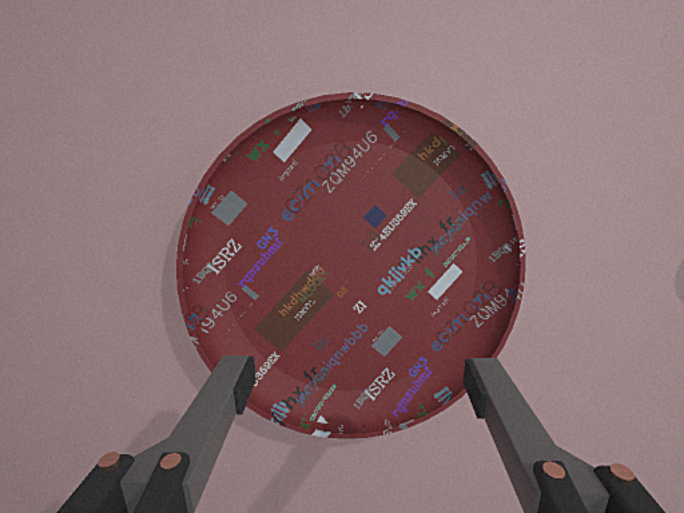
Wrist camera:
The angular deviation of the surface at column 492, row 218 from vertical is 60 deg.
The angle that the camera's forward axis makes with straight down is 10 deg.
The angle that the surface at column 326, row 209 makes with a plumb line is 90 deg.
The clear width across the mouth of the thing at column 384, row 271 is 16 cm.
